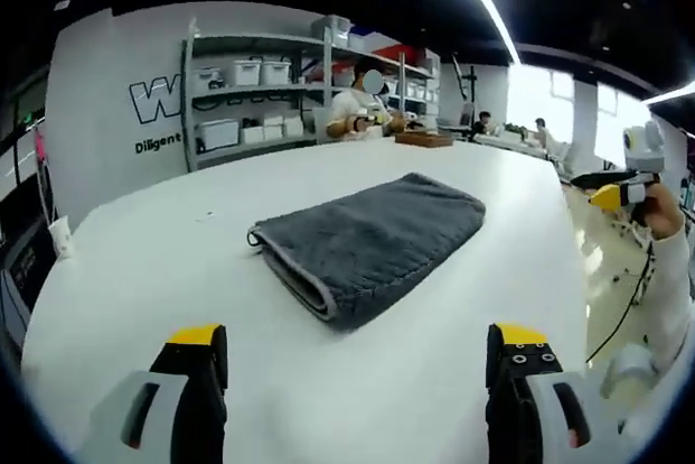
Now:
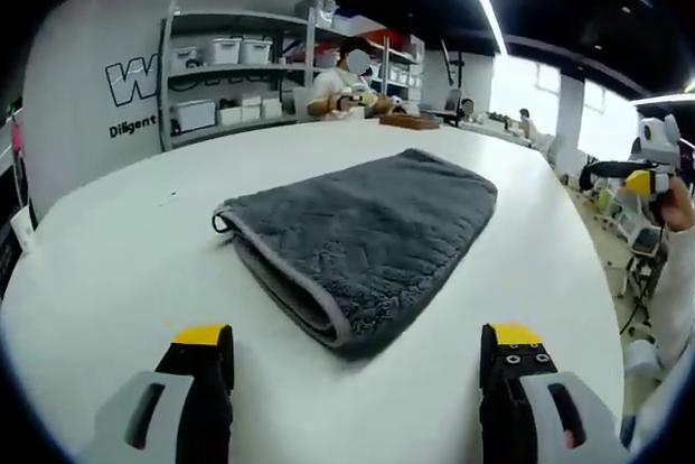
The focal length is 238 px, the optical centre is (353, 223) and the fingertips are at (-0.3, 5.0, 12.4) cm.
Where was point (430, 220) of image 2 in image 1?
[411, 236]
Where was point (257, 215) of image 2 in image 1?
[281, 233]
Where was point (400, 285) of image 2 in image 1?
[375, 282]
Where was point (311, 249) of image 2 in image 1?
[318, 258]
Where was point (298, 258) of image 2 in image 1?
[309, 264]
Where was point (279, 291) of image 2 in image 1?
[295, 286]
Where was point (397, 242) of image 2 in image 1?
[380, 253]
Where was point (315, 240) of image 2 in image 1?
[320, 251]
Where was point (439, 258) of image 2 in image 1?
[411, 265]
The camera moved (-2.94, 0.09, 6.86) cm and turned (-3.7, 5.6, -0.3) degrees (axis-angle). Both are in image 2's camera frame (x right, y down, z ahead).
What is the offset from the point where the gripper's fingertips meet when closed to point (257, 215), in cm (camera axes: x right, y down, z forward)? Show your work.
In image 1: (281, 233)
Lens distortion: small
Corrected for the turn = (281, 233) rotated by (3.7, -5.6, 0.3) degrees = (255, 217)
Disparity in x = 255 - 257 = -2 px, too small to triangulate
Depth by eye: about 19.4 cm
Right of the camera: about -8.3 cm
Down from the camera: about -0.7 cm
Offset = (right, down, depth) - fingertips = (-8.3, -0.7, 19.4) - (-0.3, 5.0, 12.4) = (-8.0, -5.7, 7.0) cm
Is that point where the fingertips would close? no
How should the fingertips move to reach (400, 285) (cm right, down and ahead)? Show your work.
In image 1: (375, 282)
Lens distortion: small
Corrected for the turn = (375, 282) rotated by (3.7, -5.6, 0.3) degrees = (351, 266)
Disparity in x = 351 - 400 = -49 px
Pixels from centre = 351 - 353 = -2 px
Depth = (focal length * move right - pixels from centre * move ahead) / disparity = (238 * (-2.94) - (-2) * 6.86) / (-49) = (-699.72 - (-13.72)) / (-49) = -686 / (-49) = 14.0 cm
Right of the camera = (x - centre x) * depth / focal length = (400 - 353) * 14.0 / 238 = 2.8 cm
Down from the camera = (y - centre y) * depth / focal length = (285 - 223) * 14.0 / 238 = 3.6 cm
Offset = (right, down, depth) - fingertips = (2.8, 3.6, 14.0) - (-0.3, 5.0, 12.4) = (3.1, -1.4, 1.6) cm
Is that point where the fingertips would close? no
